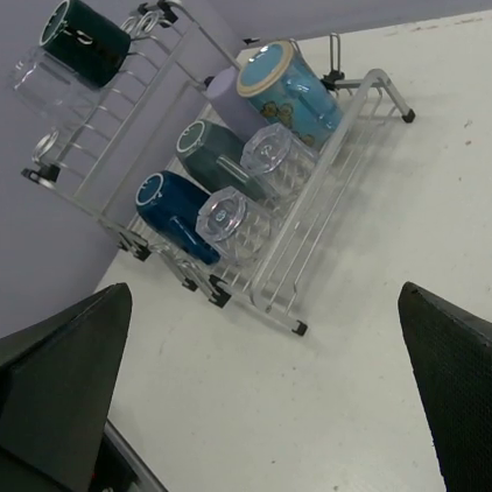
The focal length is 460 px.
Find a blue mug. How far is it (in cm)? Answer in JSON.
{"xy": [168, 201], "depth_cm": 54.3}
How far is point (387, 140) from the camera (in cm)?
57.9
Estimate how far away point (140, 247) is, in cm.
67.0
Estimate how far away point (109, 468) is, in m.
0.582
